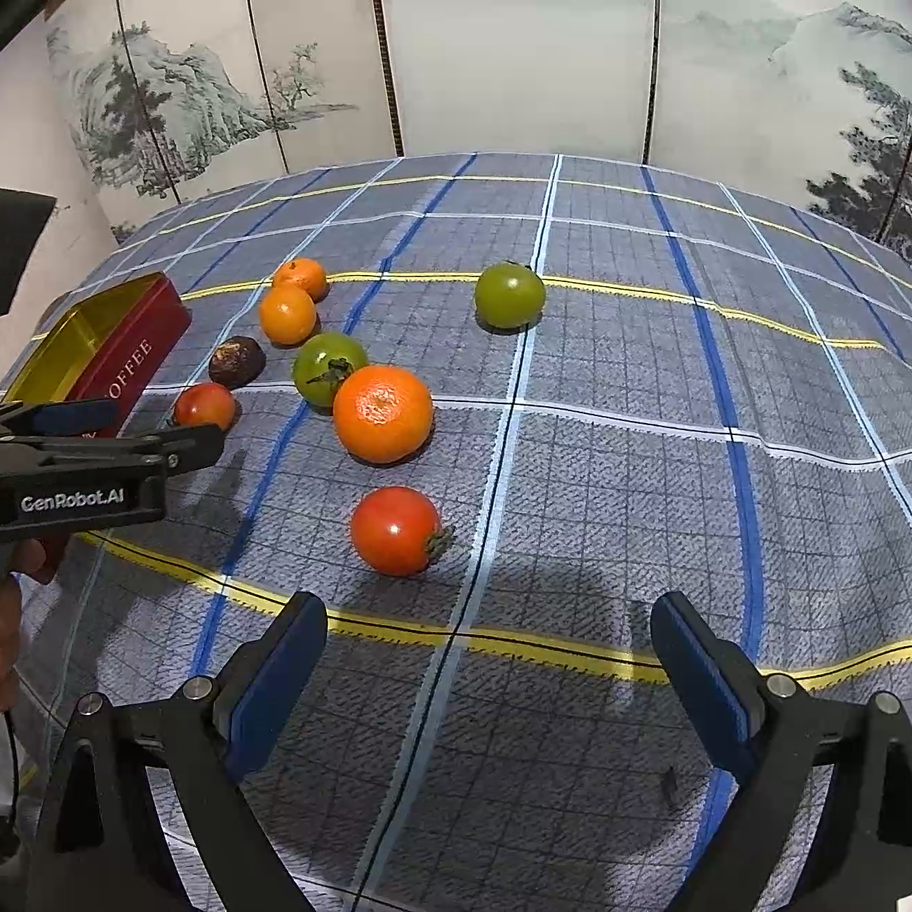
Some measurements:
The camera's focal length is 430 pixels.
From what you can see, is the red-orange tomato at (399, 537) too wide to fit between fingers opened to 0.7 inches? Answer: Yes.
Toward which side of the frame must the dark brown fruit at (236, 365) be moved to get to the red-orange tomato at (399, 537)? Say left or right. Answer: right
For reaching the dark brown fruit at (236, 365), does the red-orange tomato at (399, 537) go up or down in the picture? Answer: up
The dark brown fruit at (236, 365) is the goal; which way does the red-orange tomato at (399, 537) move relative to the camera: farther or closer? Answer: farther
